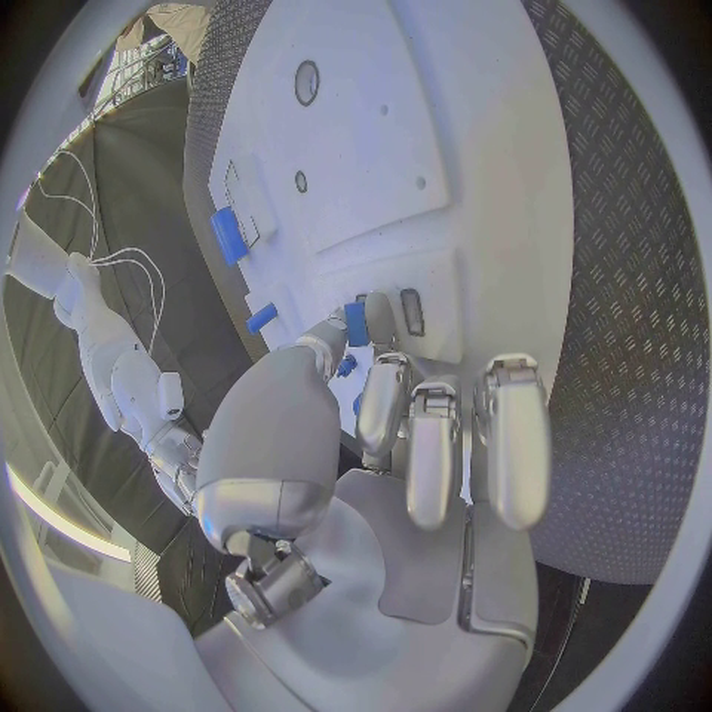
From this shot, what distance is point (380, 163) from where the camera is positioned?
0.253 feet

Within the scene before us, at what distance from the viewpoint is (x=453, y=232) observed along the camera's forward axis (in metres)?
0.079

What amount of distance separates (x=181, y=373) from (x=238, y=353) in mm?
319

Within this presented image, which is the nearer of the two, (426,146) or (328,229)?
(426,146)

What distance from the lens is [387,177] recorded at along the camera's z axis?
79mm

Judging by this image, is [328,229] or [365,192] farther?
[328,229]

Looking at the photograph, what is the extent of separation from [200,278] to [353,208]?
1071mm

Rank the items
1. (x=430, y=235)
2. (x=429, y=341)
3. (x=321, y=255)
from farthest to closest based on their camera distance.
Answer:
(x=321, y=255) → (x=429, y=341) → (x=430, y=235)

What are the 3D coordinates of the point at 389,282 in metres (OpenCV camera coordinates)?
(0.017, -0.034, 0.111)

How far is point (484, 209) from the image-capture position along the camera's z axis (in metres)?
0.065

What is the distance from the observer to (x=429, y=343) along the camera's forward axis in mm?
112

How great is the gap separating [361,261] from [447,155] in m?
0.075

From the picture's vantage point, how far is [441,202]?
2.78 inches

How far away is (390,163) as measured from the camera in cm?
7.4

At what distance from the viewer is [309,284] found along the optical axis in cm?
17.9

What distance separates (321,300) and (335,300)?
23 millimetres

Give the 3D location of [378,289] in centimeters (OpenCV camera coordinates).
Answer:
(1.2, -3.3, 11.9)

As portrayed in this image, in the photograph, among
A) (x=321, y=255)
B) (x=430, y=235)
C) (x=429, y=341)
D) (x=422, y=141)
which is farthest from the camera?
(x=321, y=255)

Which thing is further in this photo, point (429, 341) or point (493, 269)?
point (429, 341)

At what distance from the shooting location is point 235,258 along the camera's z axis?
0.745 feet

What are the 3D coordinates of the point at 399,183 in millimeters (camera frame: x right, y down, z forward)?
(18, -63, 77)

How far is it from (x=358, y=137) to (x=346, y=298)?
88mm
